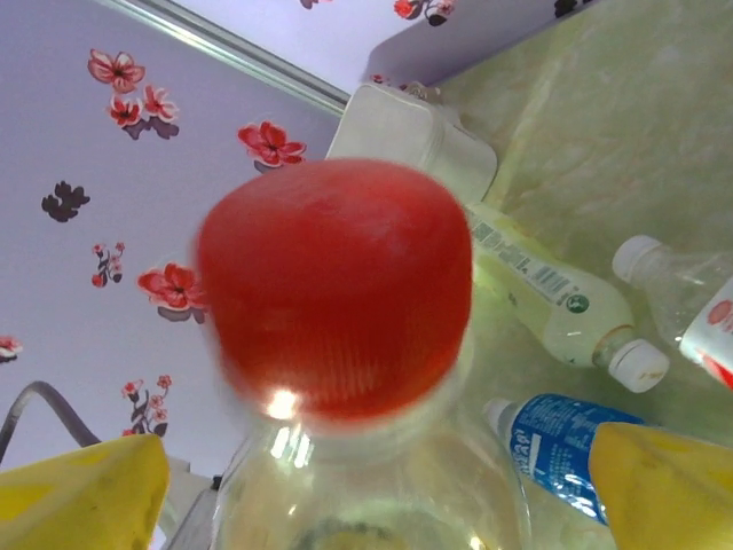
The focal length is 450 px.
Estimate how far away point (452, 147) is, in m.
0.442
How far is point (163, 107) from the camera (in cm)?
65.7
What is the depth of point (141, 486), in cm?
8.5
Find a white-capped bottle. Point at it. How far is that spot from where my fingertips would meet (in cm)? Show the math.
Where the fingertips would meet: at (378, 450), depth: about 9.3 cm
White-capped bottle: at (576, 314), depth: about 29.1 cm
Ahead = object depth - fingertip depth = 29.1 - 9.3 = 19.8 cm
Right of the fingertips: about 13.4 cm
Down from the fingertips: about -1.1 cm
Distance = sqrt(ahead^2 + right^2 + down^2) = sqrt(19.8^2 + 13.4^2 + (-1.1)^2) = 23.9 cm
